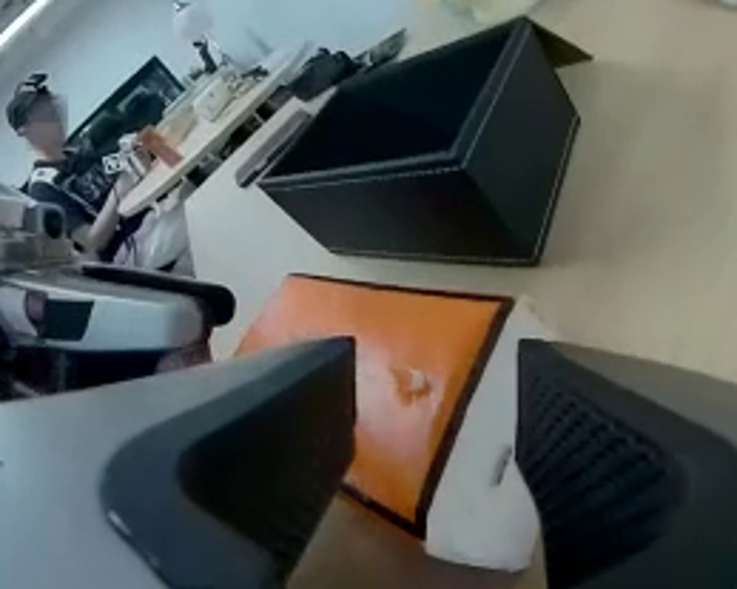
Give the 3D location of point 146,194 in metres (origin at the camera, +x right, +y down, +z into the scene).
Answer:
(-0.719, -0.278, 1.321)

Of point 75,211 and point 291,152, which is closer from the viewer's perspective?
point 291,152

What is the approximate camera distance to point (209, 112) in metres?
1.347

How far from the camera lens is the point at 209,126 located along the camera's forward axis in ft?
4.415

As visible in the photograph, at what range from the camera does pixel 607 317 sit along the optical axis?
191 mm

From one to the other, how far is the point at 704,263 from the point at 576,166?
0.110 metres

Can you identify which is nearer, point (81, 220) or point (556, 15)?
point (556, 15)

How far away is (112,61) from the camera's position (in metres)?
4.027

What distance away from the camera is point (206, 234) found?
0.657m

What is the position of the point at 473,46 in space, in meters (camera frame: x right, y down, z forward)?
(0.067, -0.159, 0.241)

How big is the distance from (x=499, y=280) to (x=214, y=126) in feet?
4.242

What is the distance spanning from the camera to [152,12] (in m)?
3.906

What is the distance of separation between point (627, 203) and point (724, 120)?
0.079m

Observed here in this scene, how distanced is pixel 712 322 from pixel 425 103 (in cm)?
25.4

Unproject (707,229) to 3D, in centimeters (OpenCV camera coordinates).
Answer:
(16.1, -2.0, 17.0)

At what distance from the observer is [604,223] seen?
21.5cm

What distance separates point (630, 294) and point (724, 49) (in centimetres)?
19.4

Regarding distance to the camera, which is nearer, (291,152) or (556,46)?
(556,46)

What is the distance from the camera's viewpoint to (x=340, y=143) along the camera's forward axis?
14.33 inches

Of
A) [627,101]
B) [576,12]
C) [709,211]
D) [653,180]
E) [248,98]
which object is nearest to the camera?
[709,211]

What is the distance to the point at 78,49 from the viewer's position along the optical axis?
3832mm

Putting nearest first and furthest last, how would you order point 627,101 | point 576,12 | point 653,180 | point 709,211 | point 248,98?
1. point 709,211
2. point 653,180
3. point 627,101
4. point 576,12
5. point 248,98

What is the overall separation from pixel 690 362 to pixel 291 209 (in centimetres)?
28.0
